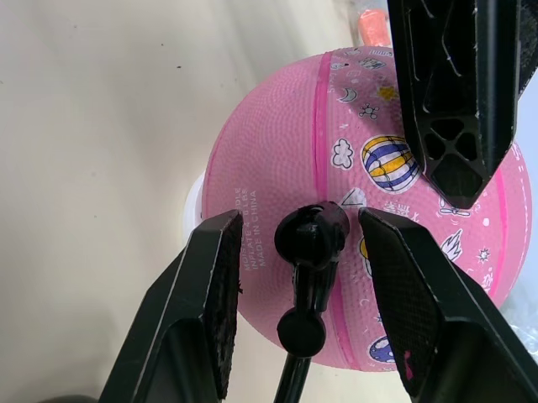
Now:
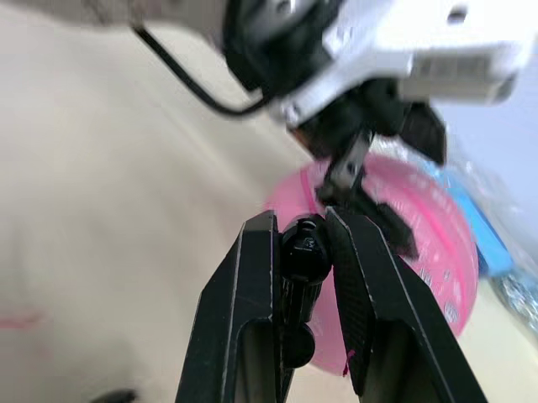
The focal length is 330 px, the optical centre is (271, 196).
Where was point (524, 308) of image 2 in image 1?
hidden
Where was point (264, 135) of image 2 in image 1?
[295, 36]
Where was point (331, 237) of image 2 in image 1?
on the gripper
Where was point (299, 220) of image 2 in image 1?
on the gripper
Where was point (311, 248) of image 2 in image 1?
on the gripper
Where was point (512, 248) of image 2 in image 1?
hidden
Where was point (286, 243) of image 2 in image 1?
on the gripper
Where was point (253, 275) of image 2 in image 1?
on the gripper
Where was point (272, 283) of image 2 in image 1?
on the gripper
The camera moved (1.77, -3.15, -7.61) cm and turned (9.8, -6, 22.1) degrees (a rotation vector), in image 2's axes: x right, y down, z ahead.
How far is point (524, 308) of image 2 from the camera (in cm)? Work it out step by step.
Match in image 1: hidden, so can't triangulate
Depth by eye ≈ 46.6 cm
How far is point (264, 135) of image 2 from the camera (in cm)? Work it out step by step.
Match in image 1: (295, 36)
Lens distortion: small
Without the rotation = (295, 36) rotated by (-9.8, 6, -22.1) degrees = (278, 96)
Parallax in y = 96 - 135 = -39 px
Pixels from centre = 96 - 196 = -100 px
Depth = (focal length · move down - pixels from centre · move ahead) / parallax = (330 · (-3.15) - (-100) · (-7.61)) / (-39) = (-1039.5 - 761) / (-39) = -1800.5 / (-39) = 46.2 cm
